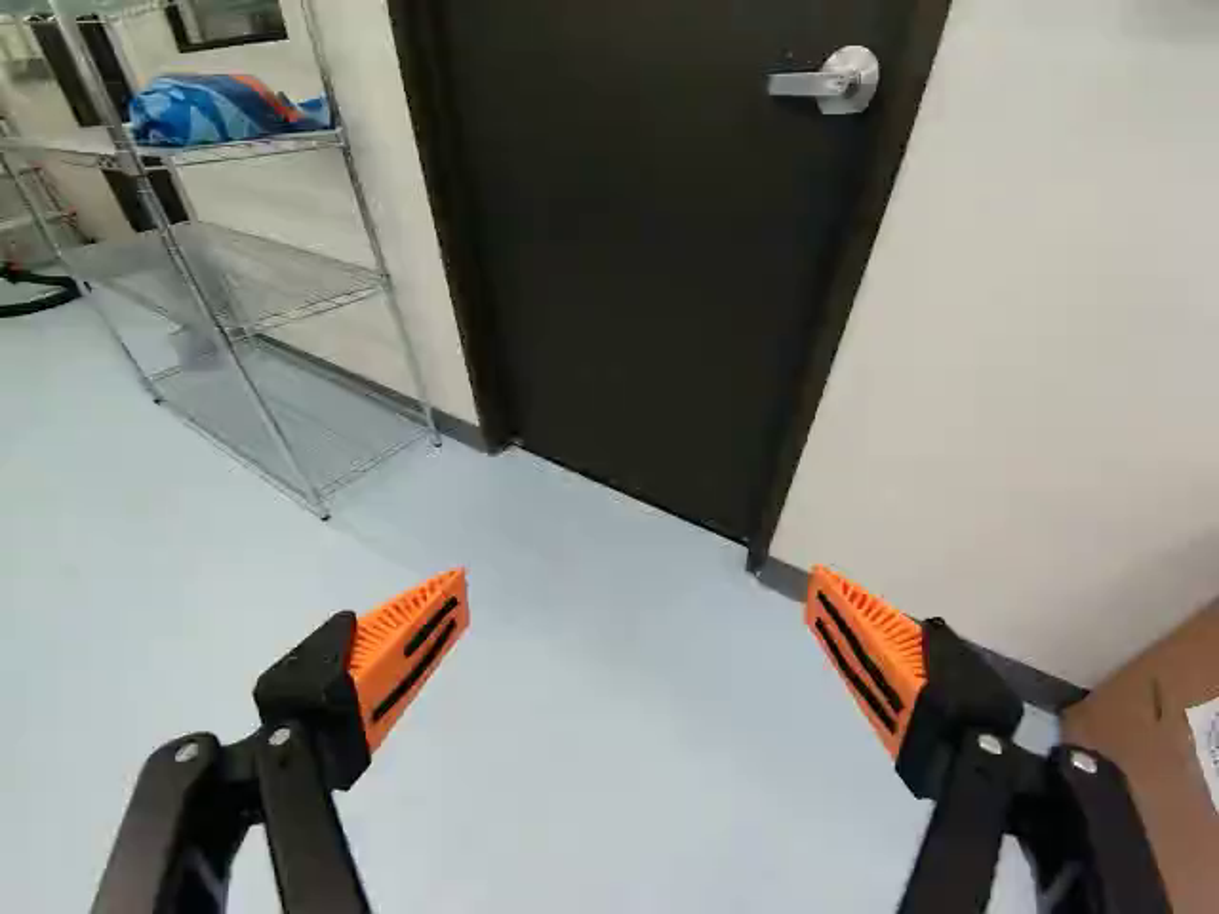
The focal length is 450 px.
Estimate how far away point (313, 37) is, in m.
0.876
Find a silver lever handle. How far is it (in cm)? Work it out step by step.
Pixel: (844, 84)
Edge pixels: (768, 79), (877, 79)
Span in pixels = 877 − 768 = 109 px
Actual span ≈ 14.3 cm
Depth = focal length × actual span / span in pixels = 450 × 14.3 / 109 = 59.0 cm
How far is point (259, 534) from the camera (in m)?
1.255
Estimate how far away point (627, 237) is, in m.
0.933
